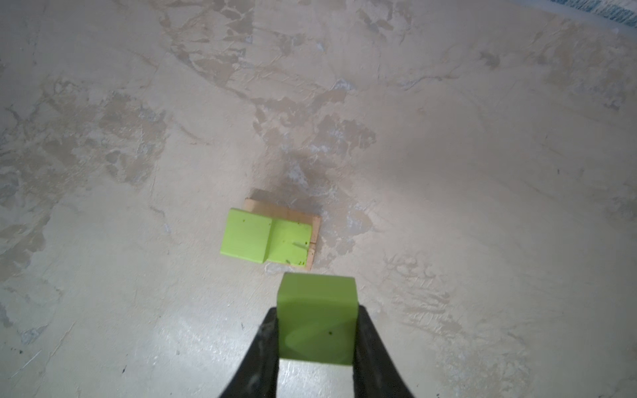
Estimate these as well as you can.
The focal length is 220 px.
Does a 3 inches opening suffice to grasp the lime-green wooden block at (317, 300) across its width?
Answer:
Yep.
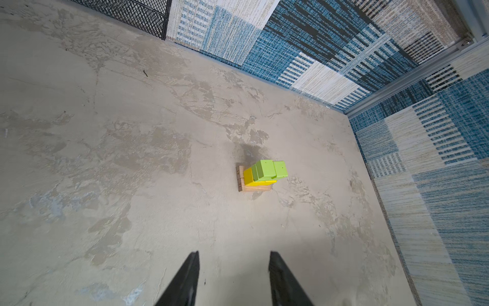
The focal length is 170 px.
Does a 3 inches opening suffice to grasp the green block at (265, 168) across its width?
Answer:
Yep.
